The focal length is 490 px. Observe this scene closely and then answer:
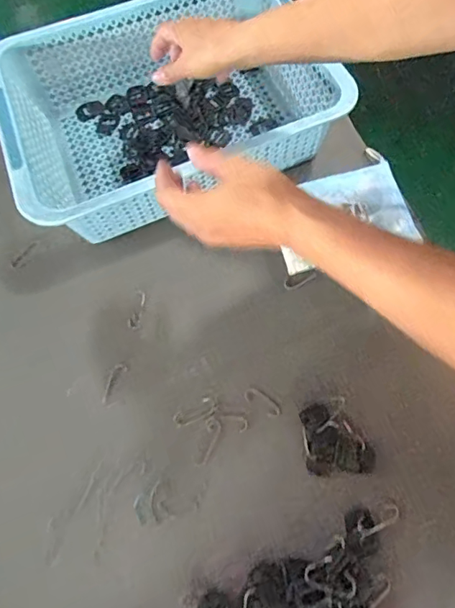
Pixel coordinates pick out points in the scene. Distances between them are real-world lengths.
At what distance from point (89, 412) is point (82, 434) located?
0.070ft

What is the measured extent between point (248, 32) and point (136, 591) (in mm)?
502

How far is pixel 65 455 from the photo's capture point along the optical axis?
54.1cm

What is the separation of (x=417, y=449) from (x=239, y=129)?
1.480ft

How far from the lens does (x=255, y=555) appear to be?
1.598ft

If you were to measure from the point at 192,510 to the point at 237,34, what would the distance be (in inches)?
17.33

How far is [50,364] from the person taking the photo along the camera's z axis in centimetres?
56.7

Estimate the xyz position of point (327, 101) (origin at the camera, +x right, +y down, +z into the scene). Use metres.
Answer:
(0.124, -0.250, 0.569)

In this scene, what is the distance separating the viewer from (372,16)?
342 millimetres

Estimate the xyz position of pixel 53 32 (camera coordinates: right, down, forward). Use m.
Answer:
(-0.223, -0.348, 0.598)

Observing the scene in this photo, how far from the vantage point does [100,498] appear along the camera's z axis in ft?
1.718

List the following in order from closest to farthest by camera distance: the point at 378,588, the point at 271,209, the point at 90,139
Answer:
the point at 271,209
the point at 378,588
the point at 90,139

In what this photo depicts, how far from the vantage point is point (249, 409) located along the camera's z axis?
0.534 m

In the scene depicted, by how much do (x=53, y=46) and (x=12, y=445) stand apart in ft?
1.569

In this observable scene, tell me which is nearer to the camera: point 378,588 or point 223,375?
point 378,588

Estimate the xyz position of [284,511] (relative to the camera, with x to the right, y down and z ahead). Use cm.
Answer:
(5.6, 18.9, 49.7)

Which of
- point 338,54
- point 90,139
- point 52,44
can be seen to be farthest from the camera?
point 90,139

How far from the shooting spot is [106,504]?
520 millimetres

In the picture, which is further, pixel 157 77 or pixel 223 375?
pixel 223 375

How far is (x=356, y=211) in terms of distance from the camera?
0.569 m

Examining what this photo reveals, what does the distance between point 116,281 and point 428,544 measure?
0.414 meters

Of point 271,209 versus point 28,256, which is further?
point 28,256

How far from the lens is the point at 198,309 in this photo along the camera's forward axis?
1.888 feet
